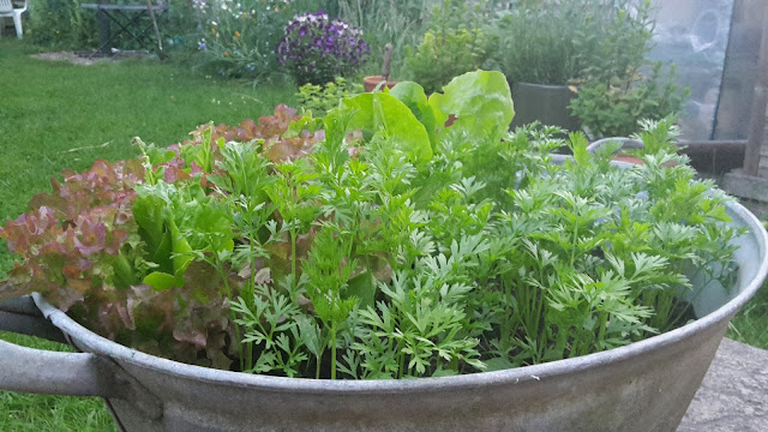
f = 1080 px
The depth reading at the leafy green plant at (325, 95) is 5.12 metres.
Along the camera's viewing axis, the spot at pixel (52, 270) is 2.41 metres out.
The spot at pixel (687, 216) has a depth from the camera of 2.54 metres.
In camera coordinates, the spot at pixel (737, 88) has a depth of 4.88 metres.
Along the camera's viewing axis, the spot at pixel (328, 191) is 2.42 metres out.
